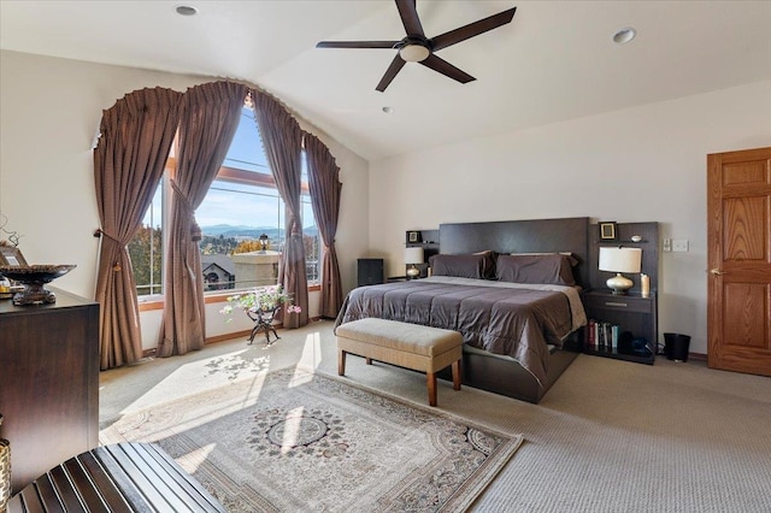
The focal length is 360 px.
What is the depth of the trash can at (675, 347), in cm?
373.2
